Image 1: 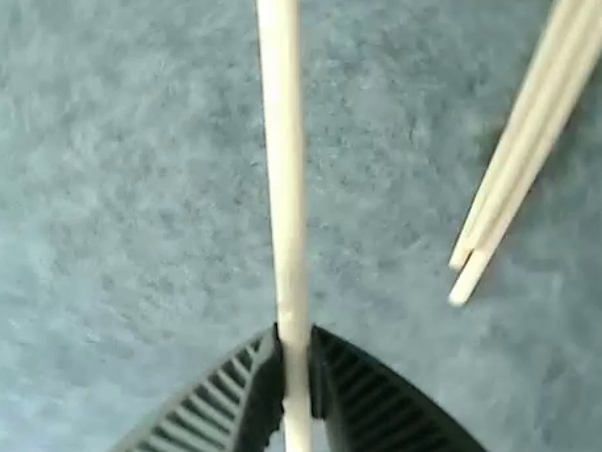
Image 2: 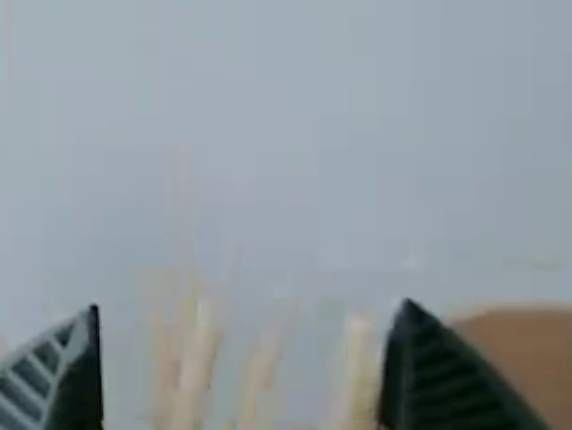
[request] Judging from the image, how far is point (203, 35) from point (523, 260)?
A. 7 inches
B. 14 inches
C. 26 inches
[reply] A
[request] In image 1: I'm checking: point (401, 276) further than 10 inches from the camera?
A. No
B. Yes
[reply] A
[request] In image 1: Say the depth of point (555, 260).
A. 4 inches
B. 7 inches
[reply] B
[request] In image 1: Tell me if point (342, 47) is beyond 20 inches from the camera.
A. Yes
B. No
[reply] B
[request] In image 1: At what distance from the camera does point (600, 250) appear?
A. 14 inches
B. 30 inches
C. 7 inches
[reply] C
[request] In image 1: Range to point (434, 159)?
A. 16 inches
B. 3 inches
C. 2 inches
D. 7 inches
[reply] D
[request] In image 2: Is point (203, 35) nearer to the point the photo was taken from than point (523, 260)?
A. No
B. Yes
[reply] B
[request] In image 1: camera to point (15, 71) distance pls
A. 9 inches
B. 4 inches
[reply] A
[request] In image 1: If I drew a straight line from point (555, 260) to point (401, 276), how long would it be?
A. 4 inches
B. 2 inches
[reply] B
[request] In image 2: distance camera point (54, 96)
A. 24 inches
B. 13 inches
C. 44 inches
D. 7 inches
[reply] B
